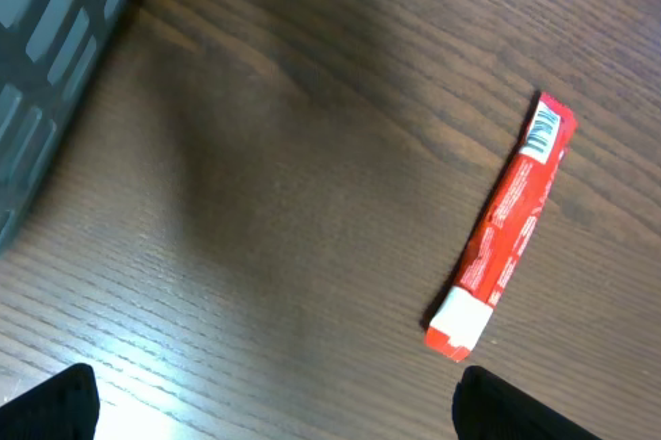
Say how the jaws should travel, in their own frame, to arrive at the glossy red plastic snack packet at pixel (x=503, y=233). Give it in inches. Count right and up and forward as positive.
[+4.9, -1.3, +5.6]

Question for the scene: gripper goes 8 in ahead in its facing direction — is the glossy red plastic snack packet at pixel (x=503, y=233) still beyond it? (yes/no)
no

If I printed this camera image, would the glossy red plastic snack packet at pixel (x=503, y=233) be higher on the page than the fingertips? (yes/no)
yes

